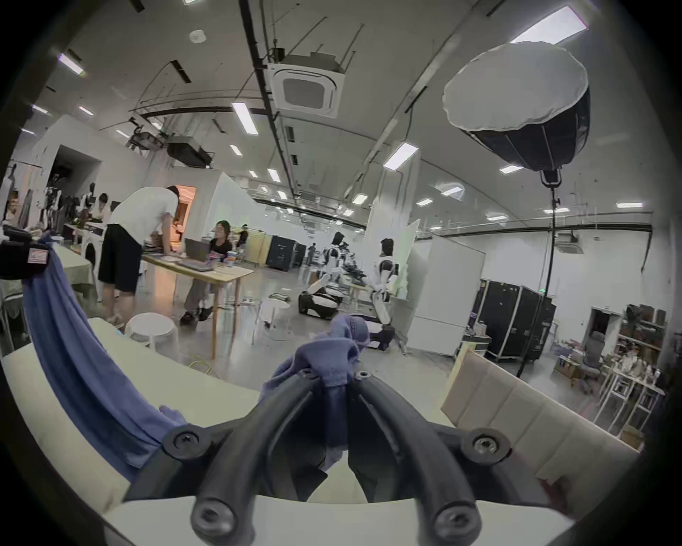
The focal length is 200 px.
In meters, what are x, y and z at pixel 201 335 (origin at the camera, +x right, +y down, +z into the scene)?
(-1.460, 0.650, 1.726)

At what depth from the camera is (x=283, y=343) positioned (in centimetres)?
220.6

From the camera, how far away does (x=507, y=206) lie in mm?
5795

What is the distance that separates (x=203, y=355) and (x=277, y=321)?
1416 millimetres

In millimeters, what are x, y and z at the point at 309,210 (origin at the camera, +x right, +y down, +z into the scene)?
(-1273, -2508, 7813)

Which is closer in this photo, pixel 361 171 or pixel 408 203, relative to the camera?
pixel 408 203

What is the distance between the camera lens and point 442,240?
2.693 meters

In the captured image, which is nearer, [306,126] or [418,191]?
[306,126]

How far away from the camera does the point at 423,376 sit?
2.107 m

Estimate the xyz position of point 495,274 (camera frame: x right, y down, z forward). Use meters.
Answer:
(5.331, 0.063, 5.695)

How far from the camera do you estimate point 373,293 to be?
109.29 inches

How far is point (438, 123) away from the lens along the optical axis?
141.32 inches

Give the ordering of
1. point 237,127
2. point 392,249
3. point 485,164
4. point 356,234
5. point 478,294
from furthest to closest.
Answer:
1. point 356,234
2. point 237,127
3. point 485,164
4. point 478,294
5. point 392,249

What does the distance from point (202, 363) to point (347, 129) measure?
20.249 feet

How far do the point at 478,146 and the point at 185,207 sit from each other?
915.8cm

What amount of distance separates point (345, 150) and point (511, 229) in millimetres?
6342

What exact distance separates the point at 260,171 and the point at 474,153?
24.712 ft

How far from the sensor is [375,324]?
2.747 metres

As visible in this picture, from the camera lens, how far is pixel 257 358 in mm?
1739

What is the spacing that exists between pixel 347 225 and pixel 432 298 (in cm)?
577.0

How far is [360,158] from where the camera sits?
20.222 feet

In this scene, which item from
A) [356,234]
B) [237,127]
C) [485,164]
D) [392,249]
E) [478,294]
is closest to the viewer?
[392,249]
